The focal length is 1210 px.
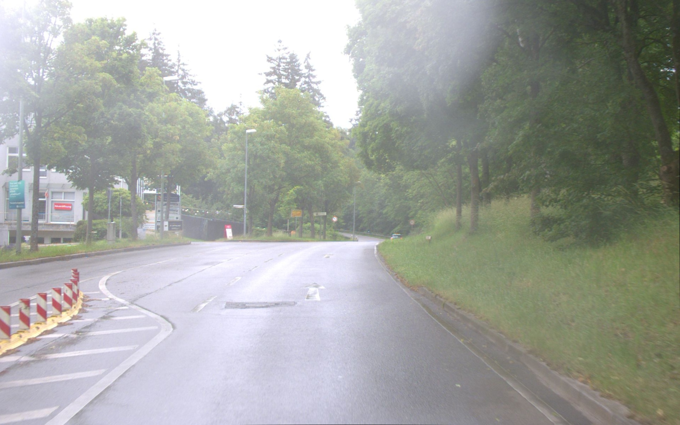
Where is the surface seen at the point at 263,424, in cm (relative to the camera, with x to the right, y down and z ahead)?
(-52, 150, 849)

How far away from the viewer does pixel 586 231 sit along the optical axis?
21.0 meters

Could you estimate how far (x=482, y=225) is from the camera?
42137 millimetres

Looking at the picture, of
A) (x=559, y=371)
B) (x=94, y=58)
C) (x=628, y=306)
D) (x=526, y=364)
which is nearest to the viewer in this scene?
(x=559, y=371)

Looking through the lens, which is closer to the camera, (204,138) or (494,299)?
(494,299)

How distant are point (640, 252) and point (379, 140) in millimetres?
42689

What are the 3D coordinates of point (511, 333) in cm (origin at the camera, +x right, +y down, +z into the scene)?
(186, 133, 1298)

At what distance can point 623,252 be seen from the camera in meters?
20.4

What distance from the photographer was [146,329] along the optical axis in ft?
52.7

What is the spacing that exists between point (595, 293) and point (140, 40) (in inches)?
1407

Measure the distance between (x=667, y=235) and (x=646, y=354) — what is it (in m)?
8.40

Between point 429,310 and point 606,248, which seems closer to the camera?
point 429,310

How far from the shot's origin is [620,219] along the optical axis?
20.6 metres

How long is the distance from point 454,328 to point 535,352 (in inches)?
177

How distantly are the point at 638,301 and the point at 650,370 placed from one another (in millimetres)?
4081

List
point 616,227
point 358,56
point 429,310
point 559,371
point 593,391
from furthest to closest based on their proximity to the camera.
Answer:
point 358,56, point 616,227, point 429,310, point 559,371, point 593,391

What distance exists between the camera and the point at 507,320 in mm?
13952

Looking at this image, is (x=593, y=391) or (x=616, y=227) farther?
(x=616, y=227)

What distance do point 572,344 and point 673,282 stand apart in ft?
14.3

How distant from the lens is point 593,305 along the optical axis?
14.0m

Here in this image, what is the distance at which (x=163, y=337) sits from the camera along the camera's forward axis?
14499 millimetres

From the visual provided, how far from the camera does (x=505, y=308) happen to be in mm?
14851

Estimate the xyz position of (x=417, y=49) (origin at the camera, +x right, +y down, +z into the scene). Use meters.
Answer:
(1.91, -3.77, 29.05)
